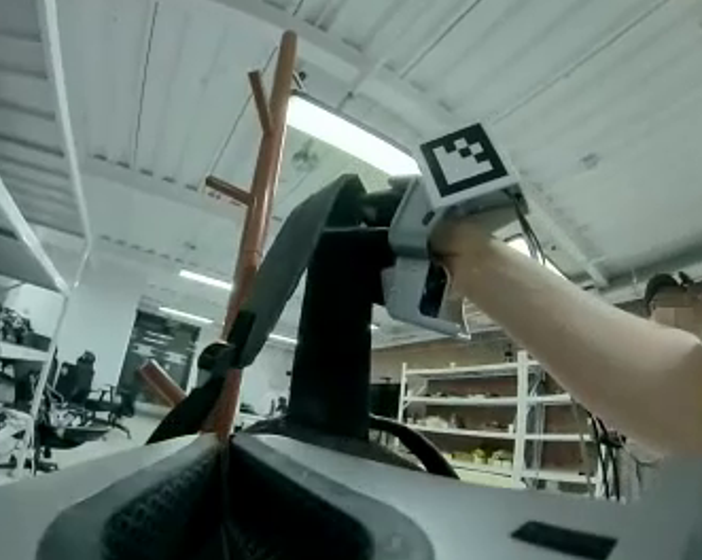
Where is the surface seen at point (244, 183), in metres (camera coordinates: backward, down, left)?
(-2.777, -0.905, 0.927)

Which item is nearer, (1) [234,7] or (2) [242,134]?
(1) [234,7]

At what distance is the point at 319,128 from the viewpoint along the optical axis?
174.0cm

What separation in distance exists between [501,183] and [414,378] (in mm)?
5266

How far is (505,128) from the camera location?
86.79 inches

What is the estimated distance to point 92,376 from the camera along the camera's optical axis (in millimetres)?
3545

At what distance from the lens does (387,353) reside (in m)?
5.622

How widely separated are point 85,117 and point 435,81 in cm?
258.5

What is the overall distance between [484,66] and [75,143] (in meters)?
3.211

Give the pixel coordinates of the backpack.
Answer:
[334,344]

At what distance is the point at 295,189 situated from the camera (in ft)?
9.406

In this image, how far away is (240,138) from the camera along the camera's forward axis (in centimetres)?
225.8

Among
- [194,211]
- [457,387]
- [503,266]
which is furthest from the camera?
[457,387]

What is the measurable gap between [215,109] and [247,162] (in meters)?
0.594

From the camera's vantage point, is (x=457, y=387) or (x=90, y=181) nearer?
(x=90, y=181)

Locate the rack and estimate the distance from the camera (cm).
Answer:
(261, 200), 38.0 cm

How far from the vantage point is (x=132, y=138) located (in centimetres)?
210.7

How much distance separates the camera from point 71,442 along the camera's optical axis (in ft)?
4.966

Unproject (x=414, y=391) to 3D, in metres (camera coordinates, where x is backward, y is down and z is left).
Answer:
(-5.135, 1.709, -1.047)
